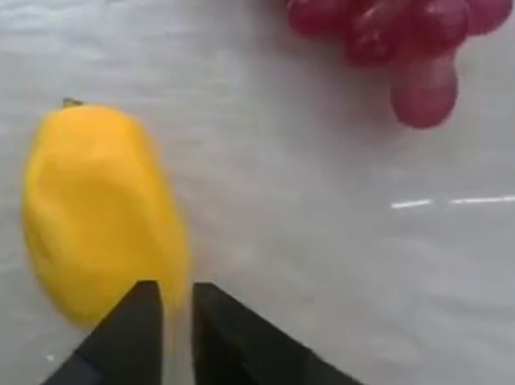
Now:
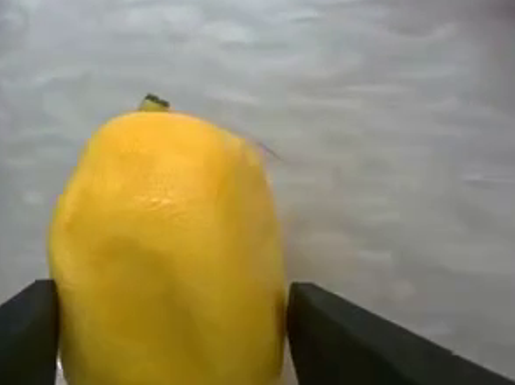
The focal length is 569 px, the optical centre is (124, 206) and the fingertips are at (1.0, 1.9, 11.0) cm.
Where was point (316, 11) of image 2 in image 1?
[145, 40]
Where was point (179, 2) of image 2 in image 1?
[50, 32]
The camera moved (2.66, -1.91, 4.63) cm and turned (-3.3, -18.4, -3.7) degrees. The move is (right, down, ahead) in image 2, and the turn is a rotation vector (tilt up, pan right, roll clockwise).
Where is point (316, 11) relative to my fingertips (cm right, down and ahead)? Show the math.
In image 1: (145, 40)
Lens distortion: small
Without the rotation = (145, 40) rotated by (3.3, 18.4, 3.7) degrees = (352, -2)
Disparity in x = 352 - 316 = 36 px
Pixels from centre = 352 - 124 = 228 px
Depth = (focal length × move right - pixels from centre × move ahead) / disparity = (569 × 2.66 - 228 × 4.63) / 36 = (1513.54 - 1055.64) / 36 = 457.9 / 36 = 12.7 cm
Right of the camera = (x - centre x) × depth / focal length = (316 - 124) × 12.7 / 569 = 4.3 cm
Down from the camera = (y - centre y) × depth / focal length = (11 - 206) × 12.7 / 569 = -4.4 cm
Offset = (right, down, depth) - fingertips = (4.3, -4.4, 12.7) - (1.0, 1.9, 11.0) = (3.3, -6.3, 1.7) cm
Between the fingers? no
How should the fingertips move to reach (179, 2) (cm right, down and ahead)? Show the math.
In image 1: (50, 32)
Lens distortion: small
Without the rotation = (50, 32) rotated by (3.3, 18.4, 3.7) degrees = (248, -6)
Disparity in x = 248 - 179 = 69 px
Pixels from centre = 248 - 124 = 124 px
Depth = (focal length × move right - pixels from centre × move ahead) / disparity = (569 × 2.66 - 124 × 4.63) / 69 = (1513.54 - 574.12) / 69 = 939.42 / 69 = 13.6 cm
Right of the camera = (x - centre x) × depth / focal length = (179 - 124) × 13.6 / 569 = 1.3 cm
Down from the camera = (y - centre y) × depth / focal length = (2 - 206) × 13.6 / 569 = -4.9 cm
Offset = (right, down, depth) - fingertips = (1.3, -4.9, 13.6) - (1.0, 1.9, 11.0) = (0.3, -6.8, 2.6) cm
Between the fingers? no
